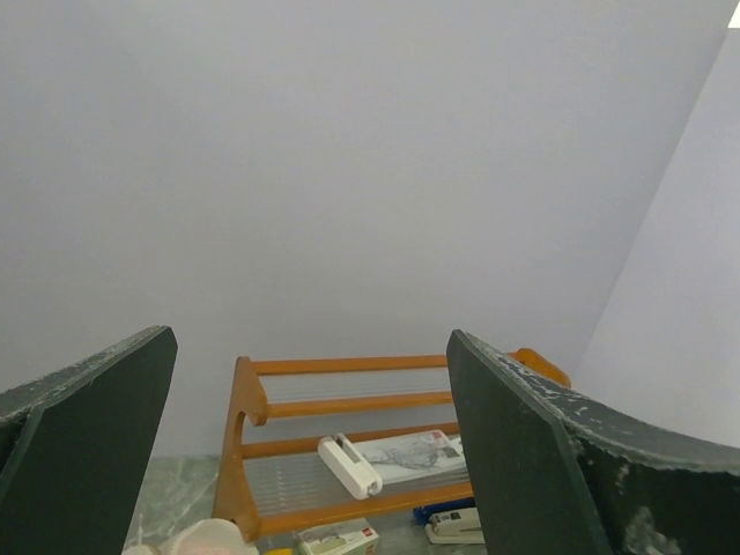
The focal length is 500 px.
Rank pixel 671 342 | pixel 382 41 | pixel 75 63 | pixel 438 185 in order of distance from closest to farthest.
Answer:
pixel 75 63 → pixel 382 41 → pixel 438 185 → pixel 671 342

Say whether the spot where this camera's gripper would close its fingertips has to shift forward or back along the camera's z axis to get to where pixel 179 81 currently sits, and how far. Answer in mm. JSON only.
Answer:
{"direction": "forward", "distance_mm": 481}

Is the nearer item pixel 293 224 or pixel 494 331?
pixel 293 224

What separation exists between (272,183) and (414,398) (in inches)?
14.34

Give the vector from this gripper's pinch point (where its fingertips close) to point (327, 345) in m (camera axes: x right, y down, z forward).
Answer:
(-0.057, 0.100, 0.724)

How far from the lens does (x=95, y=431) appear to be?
0.096 m

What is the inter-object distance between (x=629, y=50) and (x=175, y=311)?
0.850m

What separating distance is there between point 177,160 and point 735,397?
939 mm

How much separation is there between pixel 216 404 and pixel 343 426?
0.727 feet

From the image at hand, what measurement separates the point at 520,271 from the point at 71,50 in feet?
2.607

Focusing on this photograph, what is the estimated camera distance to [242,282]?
769 mm

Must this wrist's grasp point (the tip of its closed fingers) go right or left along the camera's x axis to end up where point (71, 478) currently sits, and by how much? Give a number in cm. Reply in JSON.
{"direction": "left", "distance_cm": 3.7}

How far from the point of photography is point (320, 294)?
0.827 meters

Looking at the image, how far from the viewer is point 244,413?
606mm

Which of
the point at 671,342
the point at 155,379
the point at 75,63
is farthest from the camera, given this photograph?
the point at 671,342

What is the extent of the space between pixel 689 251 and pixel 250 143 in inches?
30.95

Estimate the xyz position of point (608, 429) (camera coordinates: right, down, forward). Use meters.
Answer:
(0.037, 0.024, 0.081)

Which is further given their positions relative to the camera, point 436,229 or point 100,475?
point 436,229

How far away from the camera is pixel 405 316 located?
2.976 ft

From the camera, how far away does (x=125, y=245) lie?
684 mm

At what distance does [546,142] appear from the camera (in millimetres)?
868

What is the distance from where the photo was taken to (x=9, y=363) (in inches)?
27.01

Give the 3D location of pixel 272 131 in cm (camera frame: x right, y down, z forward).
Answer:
(-13.8, -20.6, 69.6)

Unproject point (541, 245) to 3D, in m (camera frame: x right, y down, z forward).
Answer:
(0.317, -0.059, 0.954)

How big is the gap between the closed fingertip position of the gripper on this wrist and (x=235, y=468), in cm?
54.0

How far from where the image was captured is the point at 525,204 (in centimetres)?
90.3

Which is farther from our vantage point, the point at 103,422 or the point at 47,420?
the point at 103,422
